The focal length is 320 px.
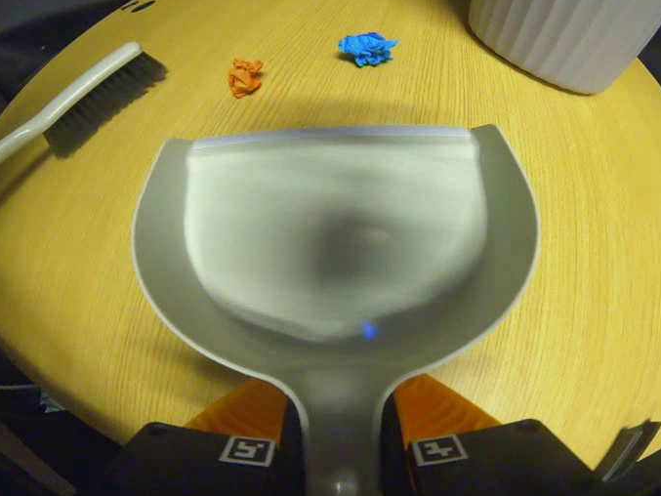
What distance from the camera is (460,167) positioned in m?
0.169

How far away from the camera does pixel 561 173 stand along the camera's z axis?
185 millimetres

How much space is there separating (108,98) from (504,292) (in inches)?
14.72

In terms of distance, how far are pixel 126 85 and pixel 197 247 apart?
0.231m

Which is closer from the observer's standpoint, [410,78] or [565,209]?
[565,209]

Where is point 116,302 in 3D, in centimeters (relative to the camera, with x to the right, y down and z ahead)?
(-15.1, 4.7, 18.0)

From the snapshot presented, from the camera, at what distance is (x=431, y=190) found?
17.0cm

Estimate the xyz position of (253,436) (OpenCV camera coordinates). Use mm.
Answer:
(-25, 70, 82)

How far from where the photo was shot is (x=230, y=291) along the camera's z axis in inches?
6.53

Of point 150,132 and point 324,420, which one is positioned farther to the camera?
point 150,132

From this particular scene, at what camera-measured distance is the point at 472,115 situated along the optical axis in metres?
0.206

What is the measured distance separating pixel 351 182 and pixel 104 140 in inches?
9.84

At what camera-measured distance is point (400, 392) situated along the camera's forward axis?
4.25 inches

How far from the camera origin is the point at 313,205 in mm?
176

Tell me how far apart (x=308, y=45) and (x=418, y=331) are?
0.973ft

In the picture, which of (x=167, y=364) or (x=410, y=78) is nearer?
(x=167, y=364)

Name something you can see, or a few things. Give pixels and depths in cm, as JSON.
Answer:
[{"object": "desk", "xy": [593, 188], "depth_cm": 17.9}]

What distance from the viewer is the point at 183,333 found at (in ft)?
0.388
